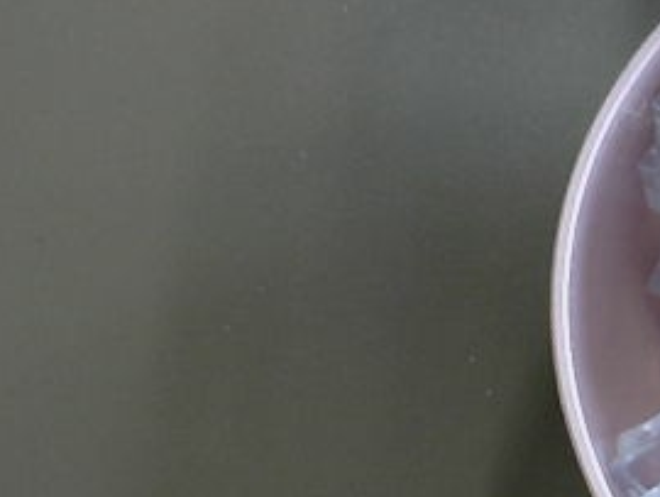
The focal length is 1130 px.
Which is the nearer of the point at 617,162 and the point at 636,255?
the point at 617,162

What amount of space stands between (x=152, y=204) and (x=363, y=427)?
97mm

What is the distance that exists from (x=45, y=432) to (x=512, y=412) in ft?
0.468

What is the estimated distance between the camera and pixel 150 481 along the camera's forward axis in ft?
1.120

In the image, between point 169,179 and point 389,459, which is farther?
point 169,179

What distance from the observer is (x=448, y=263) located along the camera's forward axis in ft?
1.143

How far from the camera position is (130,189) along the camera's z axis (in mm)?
362

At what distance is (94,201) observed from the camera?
36.2 cm

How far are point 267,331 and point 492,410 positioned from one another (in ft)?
0.237

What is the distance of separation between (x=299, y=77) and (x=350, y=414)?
0.110 m

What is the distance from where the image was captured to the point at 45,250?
36.0 cm

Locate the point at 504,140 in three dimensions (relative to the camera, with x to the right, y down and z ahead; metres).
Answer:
(0.055, -0.034, 0.355)

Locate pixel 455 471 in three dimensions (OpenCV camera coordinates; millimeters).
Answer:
(37, 66, 334)

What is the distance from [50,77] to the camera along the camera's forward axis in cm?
37.3

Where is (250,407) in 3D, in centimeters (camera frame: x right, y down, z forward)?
(-2.4, 4.8, 34.4)

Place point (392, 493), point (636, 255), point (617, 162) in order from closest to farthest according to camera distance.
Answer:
point (617, 162)
point (636, 255)
point (392, 493)

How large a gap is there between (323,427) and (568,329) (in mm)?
117

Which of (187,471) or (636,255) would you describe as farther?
(187,471)

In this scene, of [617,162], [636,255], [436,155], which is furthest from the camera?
[436,155]

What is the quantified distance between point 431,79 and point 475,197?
0.135 feet

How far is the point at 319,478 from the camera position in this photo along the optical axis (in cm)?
33.7

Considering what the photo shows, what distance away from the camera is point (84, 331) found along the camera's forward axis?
353mm

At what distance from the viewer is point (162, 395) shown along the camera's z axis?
0.347 meters
